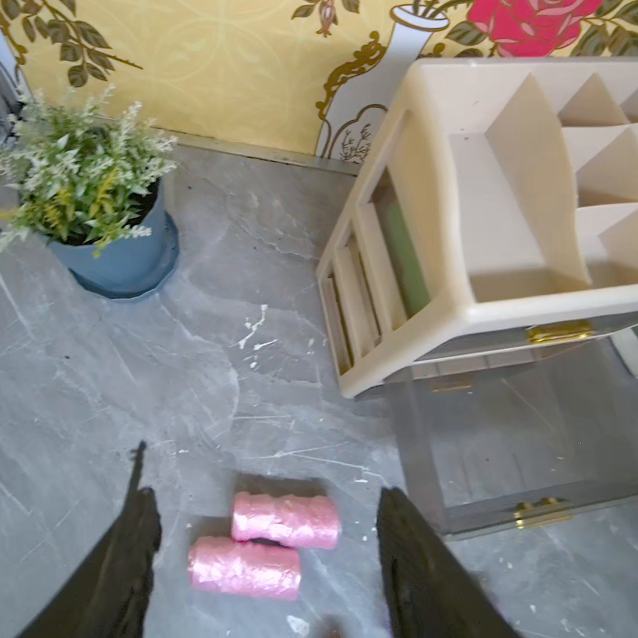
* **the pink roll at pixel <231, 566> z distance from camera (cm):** 34.4
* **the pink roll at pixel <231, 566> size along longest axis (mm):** 100
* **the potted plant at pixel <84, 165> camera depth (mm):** 318
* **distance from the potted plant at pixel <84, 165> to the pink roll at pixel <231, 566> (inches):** 13.6
